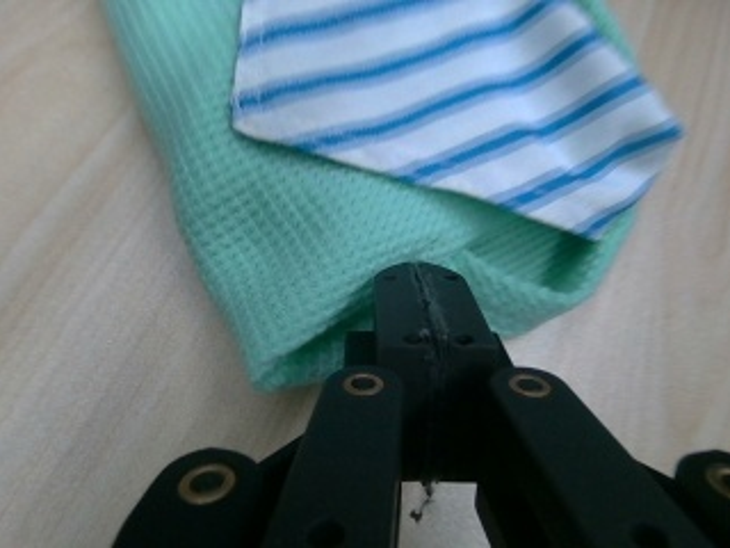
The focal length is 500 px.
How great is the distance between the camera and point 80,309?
4.34 inches

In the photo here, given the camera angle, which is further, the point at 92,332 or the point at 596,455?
the point at 92,332

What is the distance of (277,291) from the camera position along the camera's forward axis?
90 mm

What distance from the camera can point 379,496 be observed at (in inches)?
1.98

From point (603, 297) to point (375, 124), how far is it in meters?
0.076

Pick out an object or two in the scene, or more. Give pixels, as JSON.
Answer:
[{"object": "striped cloth", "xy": [436, 78]}]

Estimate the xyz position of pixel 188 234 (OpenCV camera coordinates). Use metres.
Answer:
(-0.034, -0.008, 0.095)

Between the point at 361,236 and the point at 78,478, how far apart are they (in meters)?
0.075

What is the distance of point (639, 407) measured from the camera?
12.2cm

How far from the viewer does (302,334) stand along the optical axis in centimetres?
8.7

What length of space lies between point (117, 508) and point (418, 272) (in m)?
0.077

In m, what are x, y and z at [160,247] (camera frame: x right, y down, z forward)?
(-0.048, -0.006, 0.117)

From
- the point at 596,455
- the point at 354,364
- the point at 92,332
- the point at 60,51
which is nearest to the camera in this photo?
the point at 596,455

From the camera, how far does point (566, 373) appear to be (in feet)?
0.399

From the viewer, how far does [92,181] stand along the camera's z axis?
12.0cm

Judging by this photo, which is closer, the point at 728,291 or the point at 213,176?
the point at 213,176

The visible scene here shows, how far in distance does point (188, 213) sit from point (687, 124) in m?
0.151

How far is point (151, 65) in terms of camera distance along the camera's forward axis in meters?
0.098
